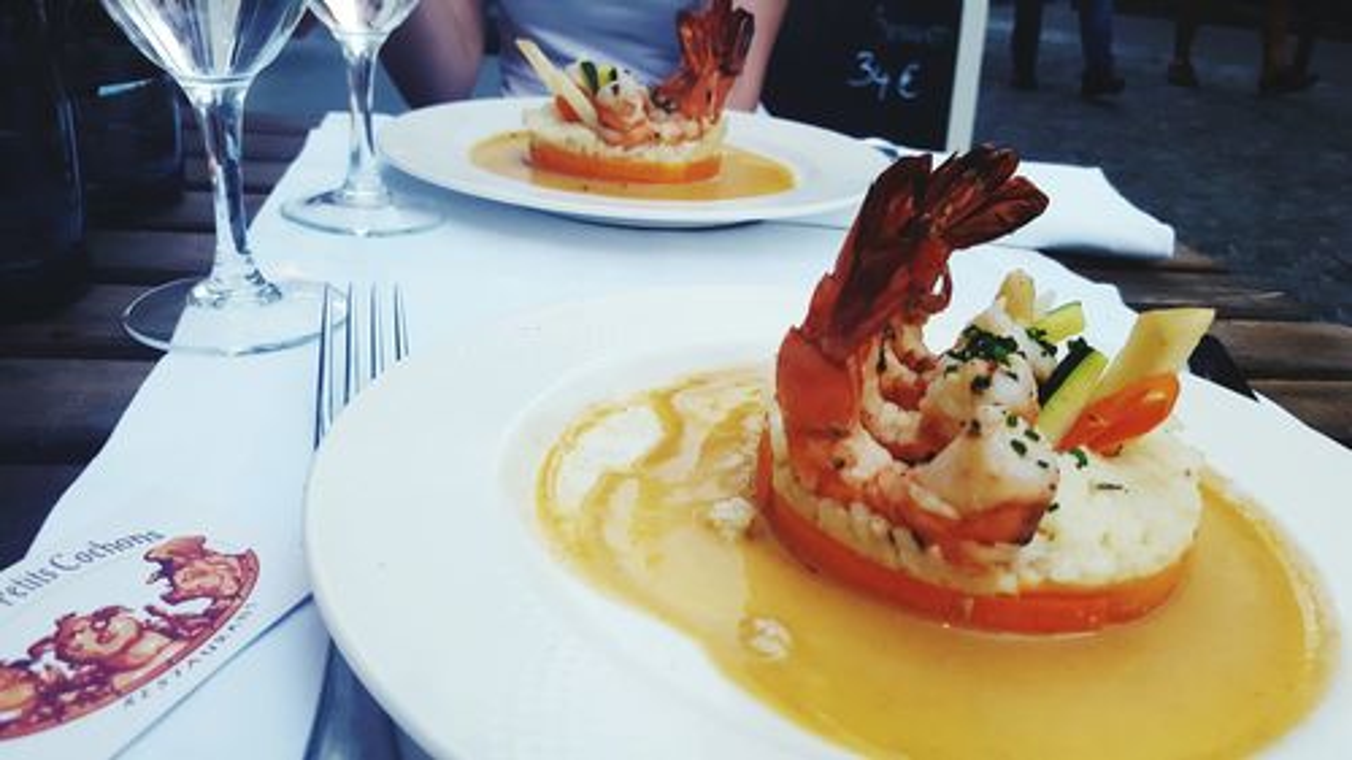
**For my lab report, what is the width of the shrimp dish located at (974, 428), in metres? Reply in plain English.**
Approximately 0.100 m.

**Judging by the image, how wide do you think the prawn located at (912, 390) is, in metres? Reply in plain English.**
The prawn located at (912, 390): about 0.054 m.

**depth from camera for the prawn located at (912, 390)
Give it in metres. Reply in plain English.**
0.435 m or so.

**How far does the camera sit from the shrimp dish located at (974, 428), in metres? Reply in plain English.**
Looks like 0.388 m.

